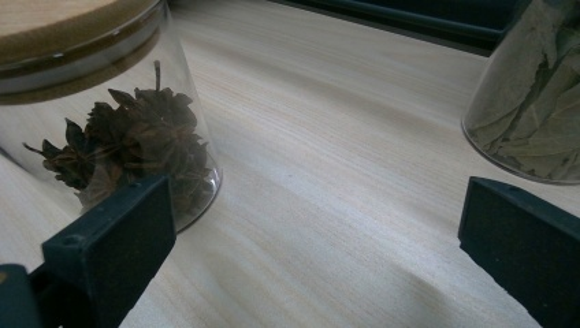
distance from camera to the star anise jar at pixel column 108, row 123: 8 cm
distance from camera to pixel column 352, row 118: 17 cm
distance from camera to pixel column 322, row 269: 11 cm
distance from camera to pixel column 179, row 151: 10 cm
distance from camera to pixel column 360, row 56: 21 cm
